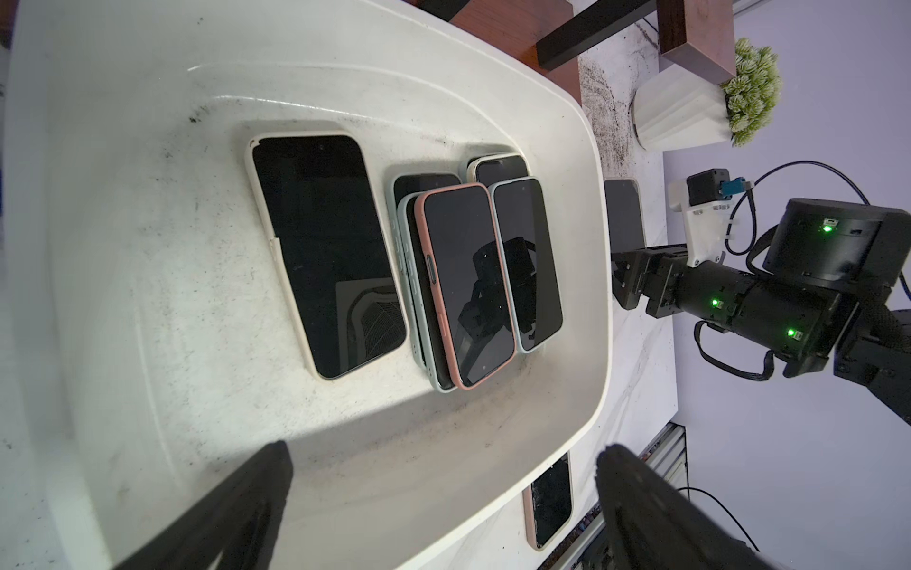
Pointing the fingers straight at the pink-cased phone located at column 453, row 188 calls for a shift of 4 mm right and 34 mm up.
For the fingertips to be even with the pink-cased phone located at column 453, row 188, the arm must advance 197 mm.
